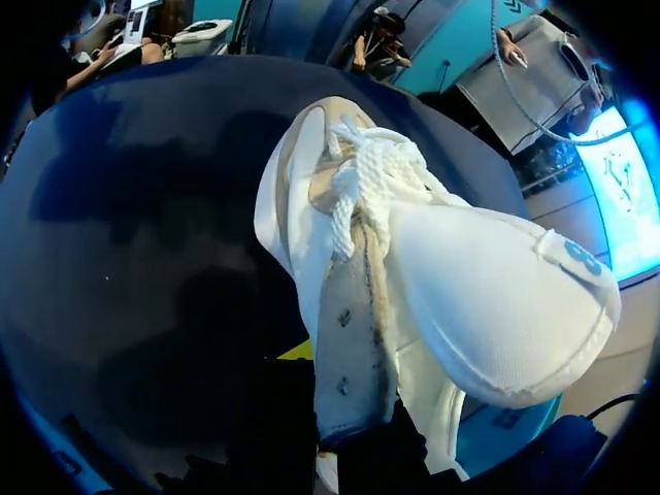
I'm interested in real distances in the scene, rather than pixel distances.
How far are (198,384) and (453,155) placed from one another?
53.1 centimetres

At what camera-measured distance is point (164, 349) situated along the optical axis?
0.137m

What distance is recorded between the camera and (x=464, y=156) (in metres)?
0.382

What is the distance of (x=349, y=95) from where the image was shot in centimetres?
29.4

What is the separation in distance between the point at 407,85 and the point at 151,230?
8.758 ft

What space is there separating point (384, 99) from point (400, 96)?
7.0 centimetres

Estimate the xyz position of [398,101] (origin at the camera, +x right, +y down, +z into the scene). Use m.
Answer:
(0.142, -0.304, 0.344)

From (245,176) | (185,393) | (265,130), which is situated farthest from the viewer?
(265,130)

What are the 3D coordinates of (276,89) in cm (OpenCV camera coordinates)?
(-7.5, -24.0, 24.8)

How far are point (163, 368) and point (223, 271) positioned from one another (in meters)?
0.111

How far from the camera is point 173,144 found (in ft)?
0.591

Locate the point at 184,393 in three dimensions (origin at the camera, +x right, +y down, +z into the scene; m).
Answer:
(-0.128, 0.125, 0.132)

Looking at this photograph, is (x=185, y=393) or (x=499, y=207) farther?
(x=499, y=207)

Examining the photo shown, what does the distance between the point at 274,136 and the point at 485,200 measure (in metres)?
0.420

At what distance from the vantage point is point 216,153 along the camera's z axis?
0.196 meters

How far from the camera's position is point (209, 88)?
0.694 feet

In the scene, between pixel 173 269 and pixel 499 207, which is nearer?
pixel 173 269

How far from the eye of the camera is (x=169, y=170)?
174mm

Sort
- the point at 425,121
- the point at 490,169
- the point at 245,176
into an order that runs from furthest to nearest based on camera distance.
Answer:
the point at 490,169, the point at 425,121, the point at 245,176

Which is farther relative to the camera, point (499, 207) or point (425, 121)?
point (499, 207)

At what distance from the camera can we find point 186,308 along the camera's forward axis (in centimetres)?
15.5

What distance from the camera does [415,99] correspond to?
0.376 metres

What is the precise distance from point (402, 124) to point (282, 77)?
21.9cm
